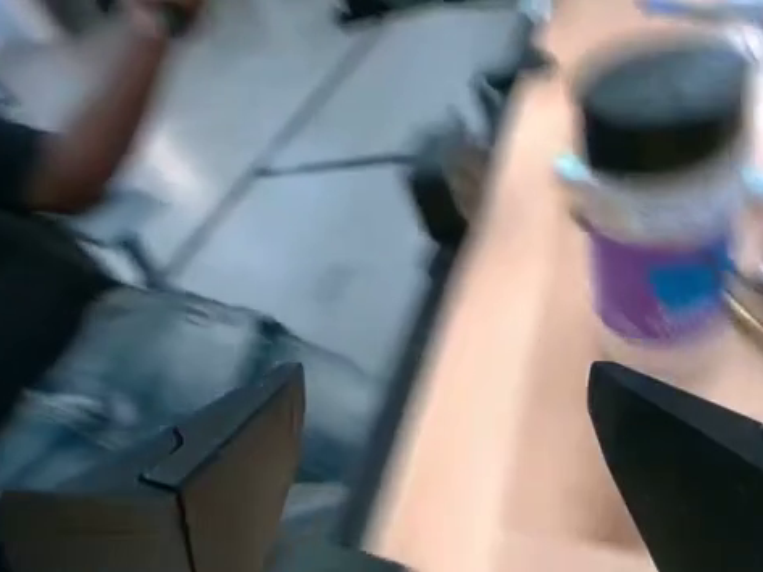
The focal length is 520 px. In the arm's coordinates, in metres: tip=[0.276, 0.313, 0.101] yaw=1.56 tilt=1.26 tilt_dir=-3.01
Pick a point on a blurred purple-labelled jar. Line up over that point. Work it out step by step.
Blurred purple-labelled jar: pixel (662, 194)
Spot straight below the gripper: (545, 564)
Error right in the image ≈ 0.063 m
Error up in the image ≈ 0.057 m
Image right, in the arm's axes = (cos(yaw), sin(yaw)) = (cos(1.56), sin(1.56)) = (0.011, 1.000)
Image up, in the arm's axes = (-sin(yaw), cos(yaw)) = (-1.000, 0.011)
Move = error right × image right + error up × image up = 0.063 × (0.011, 1.000) + 0.057 × (-1.000, 0.011) = (-0.056, 0.064) m
Target = tip + move = (0.276, 0.313) + (-0.056, 0.064) = (0.220, 0.377) m
Length of the move = √((-0.056)² + 0.064²) = 0.085 m
Lined up before the move (within 0.02 m)? 0.085 ≥ 0.02, so no
